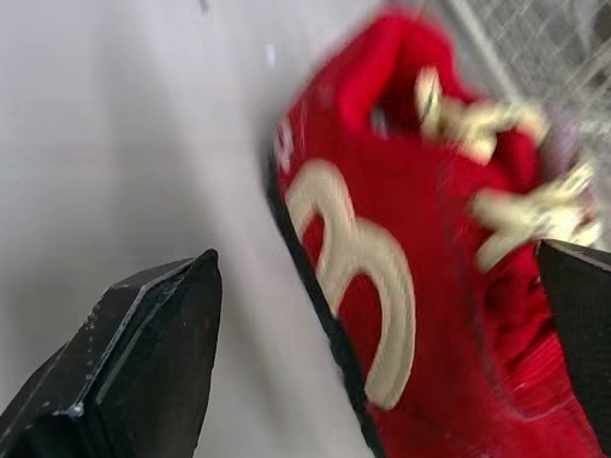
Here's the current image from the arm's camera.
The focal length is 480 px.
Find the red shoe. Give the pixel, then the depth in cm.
425,333, 12.0 centimetres
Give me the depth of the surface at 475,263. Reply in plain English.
Roughly 11.1 centimetres from the viewpoint.
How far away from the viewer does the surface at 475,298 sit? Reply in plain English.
Somewhere near 11.0 centimetres.
